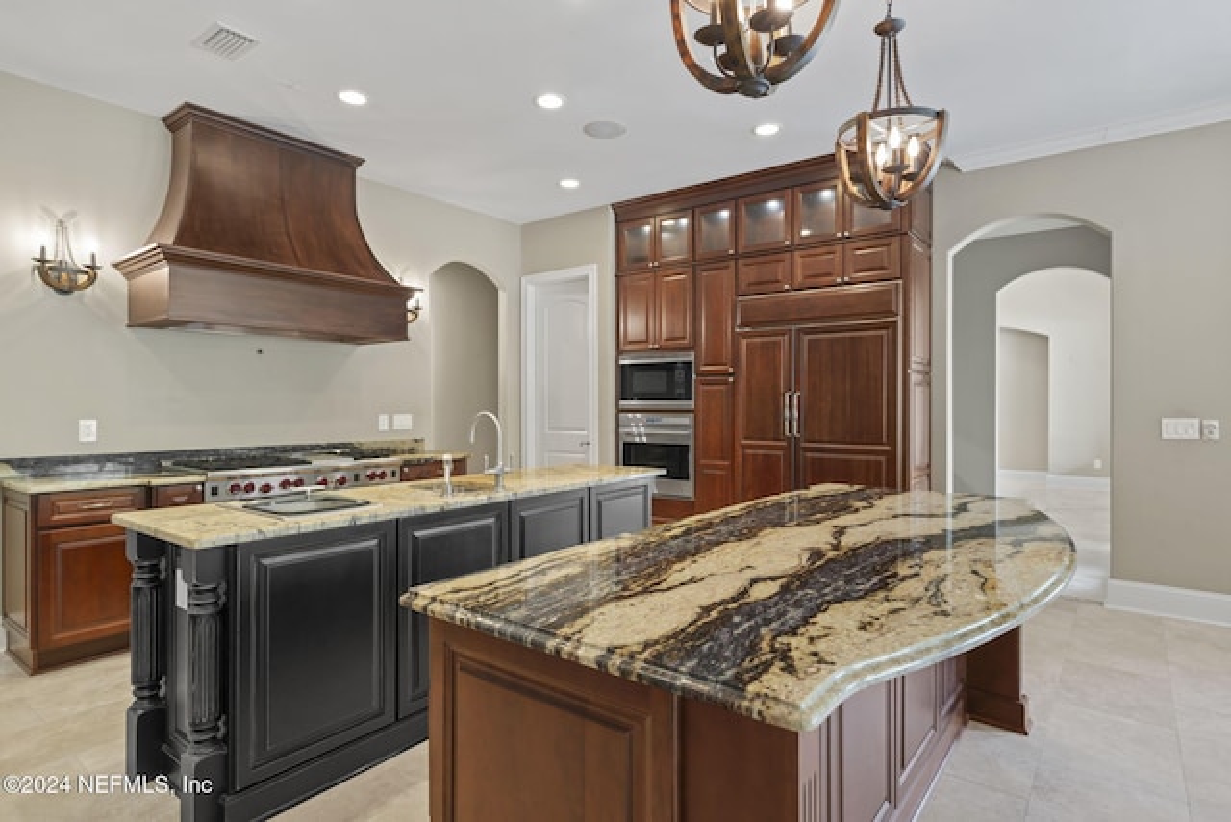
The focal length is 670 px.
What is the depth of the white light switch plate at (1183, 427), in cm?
392.2
